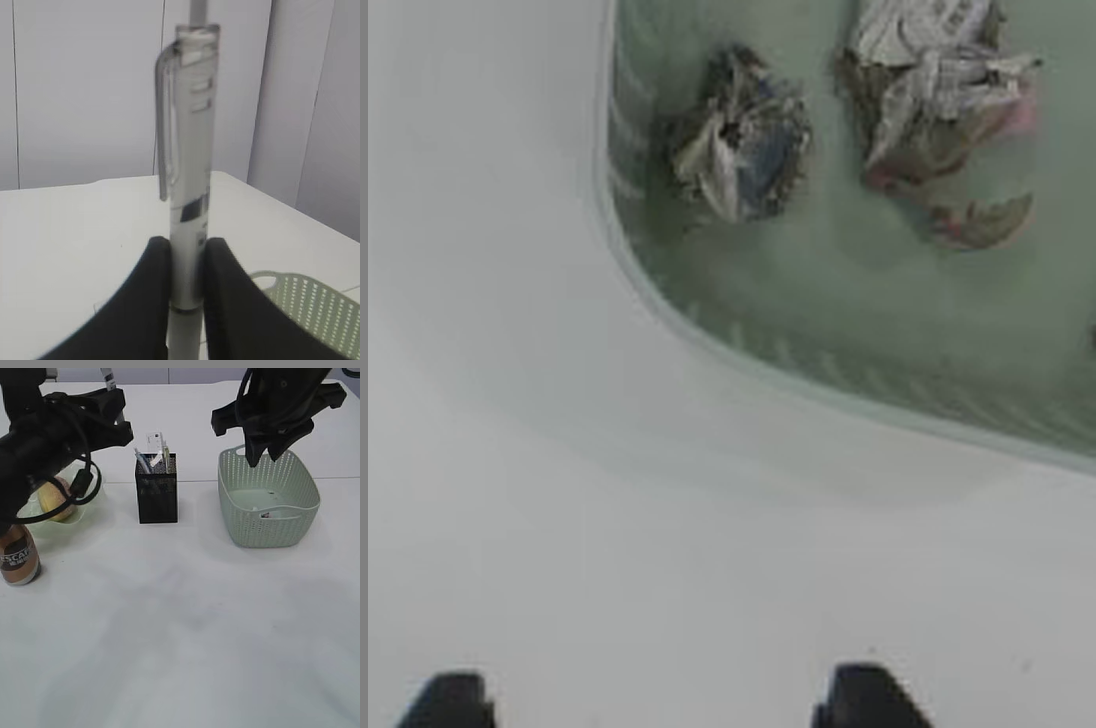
How far is the point at (602,175) away from the point at (1047,625), in inches? Answer in JSON.
Answer: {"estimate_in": 6.3}
Next, the distance between the point at (448,499) and the point at (896,4). I need it in inches. Answer in JSON.
Answer: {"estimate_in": 5.6}
In the actual world, the point at (567,625) is how far from the point at (797,209), in inches? Answer in JSON.
Answer: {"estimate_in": 4.0}
Say the depth of the point at (567,625). I need it in inches. Answer in JSON.
Answer: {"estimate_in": 12.9}
distance camera the point at (602,175)
I need it in inches. Answer in JSON.
Answer: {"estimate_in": 9.4}
Estimate how far from the lens the point at (712,679) is. I need it in inches. Answer in JSON.
Answer: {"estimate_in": 13.1}
How far away from the viewer does the point at (896,4) sit, in inches? Answer in JSON.
Answer: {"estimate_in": 13.0}
Estimate depth: the point at (1047,625). I need it in inches. Answer in JSON.
Answer: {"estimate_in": 13.5}
